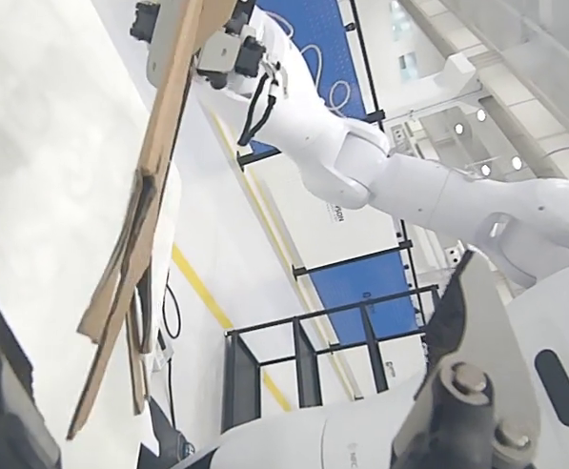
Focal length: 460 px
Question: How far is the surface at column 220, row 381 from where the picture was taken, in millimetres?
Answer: about 2188 millimetres

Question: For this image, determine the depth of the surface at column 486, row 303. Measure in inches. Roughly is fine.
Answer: about 4 inches

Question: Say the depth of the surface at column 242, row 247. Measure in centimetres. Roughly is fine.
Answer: about 311 centimetres

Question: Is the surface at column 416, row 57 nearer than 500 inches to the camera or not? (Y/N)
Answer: Y

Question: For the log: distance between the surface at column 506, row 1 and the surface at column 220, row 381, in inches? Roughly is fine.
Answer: about 217 inches

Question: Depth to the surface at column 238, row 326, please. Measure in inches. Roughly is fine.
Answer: about 103 inches

